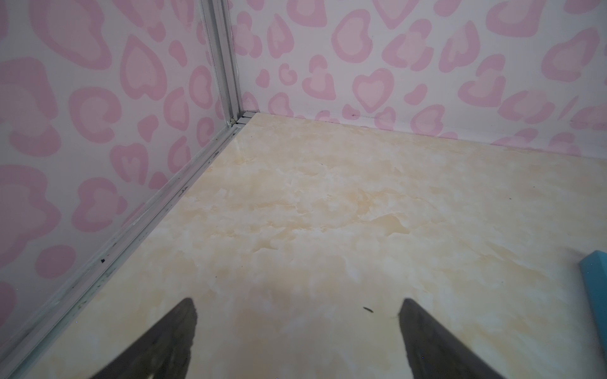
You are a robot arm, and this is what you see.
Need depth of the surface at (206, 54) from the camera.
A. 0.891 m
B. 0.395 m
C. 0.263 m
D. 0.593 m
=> B
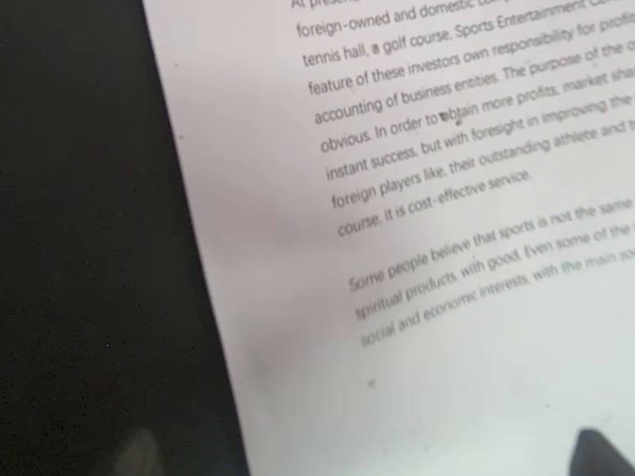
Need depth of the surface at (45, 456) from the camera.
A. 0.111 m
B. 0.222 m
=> A
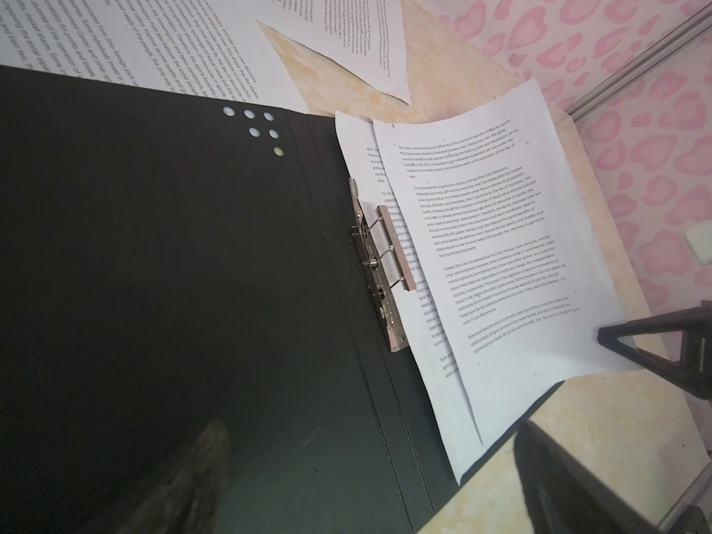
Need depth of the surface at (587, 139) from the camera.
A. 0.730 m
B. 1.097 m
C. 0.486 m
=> A
